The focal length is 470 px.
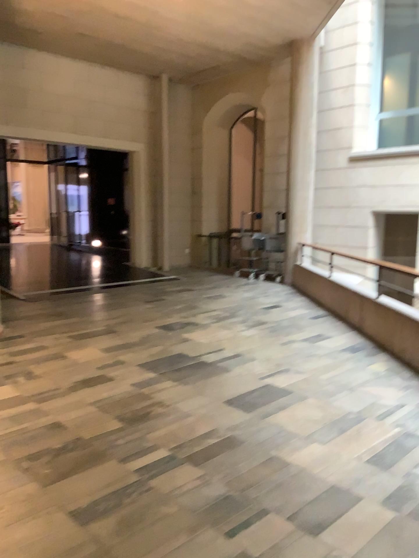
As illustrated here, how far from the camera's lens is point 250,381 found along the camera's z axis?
4168mm

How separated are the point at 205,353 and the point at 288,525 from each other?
270 cm

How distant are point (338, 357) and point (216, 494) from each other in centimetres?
268

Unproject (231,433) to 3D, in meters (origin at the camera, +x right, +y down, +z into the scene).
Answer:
(0.14, 1.08, 3.21)

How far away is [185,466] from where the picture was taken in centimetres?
279

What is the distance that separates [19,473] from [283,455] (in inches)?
62.3

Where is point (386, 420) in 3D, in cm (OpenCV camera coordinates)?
(129, 105, 341)

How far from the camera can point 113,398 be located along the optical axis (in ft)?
12.3

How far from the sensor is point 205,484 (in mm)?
2607

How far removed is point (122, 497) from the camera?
97.7 inches

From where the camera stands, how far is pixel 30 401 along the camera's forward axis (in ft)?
12.1

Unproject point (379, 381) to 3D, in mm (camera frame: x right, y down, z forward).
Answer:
(1528, 940, 4199)

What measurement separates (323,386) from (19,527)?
2.66m

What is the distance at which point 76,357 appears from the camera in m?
4.71

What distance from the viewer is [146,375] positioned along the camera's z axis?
14.0 ft

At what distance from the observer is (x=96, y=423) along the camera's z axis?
3.34 m

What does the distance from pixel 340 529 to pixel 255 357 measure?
258 cm
